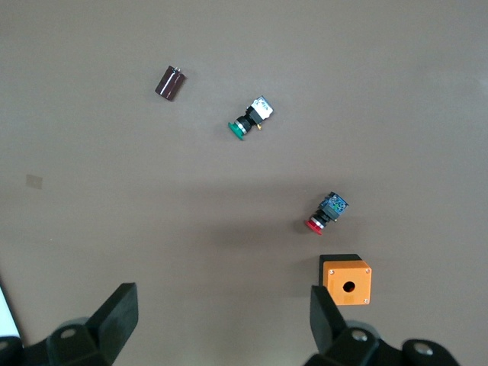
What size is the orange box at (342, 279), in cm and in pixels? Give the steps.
True size ≈ 8.9 cm
Edge pixels: (319, 279), (370, 279)
Size in the image = 370 - 319 = 51 px
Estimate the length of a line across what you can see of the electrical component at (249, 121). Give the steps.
True size ≈ 7.8 cm
Edge pixels: (235, 134), (269, 104)
Size in the image = √((269 - 235)² + (134 - 104)²) = 45 px
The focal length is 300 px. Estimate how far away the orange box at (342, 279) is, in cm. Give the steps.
Distance = focal length · true size / size in the image = 300 · 8.9 / 51 = 52.4 cm
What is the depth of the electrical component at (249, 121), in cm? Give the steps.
Distance = focal length · true size / size in the image = 300 · 7.8 / 45 = 52.0 cm
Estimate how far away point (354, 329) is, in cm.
10.7
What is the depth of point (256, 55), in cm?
51.3
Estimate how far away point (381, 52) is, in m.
0.513
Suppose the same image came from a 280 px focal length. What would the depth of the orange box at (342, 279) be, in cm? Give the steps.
Distance = focal length · true size / size in the image = 280 · 8.9 / 51 = 48.9 cm
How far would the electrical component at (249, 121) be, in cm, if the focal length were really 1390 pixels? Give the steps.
Distance = focal length · true size / size in the image = 1390 · 7.8 / 45 = 240.9 cm
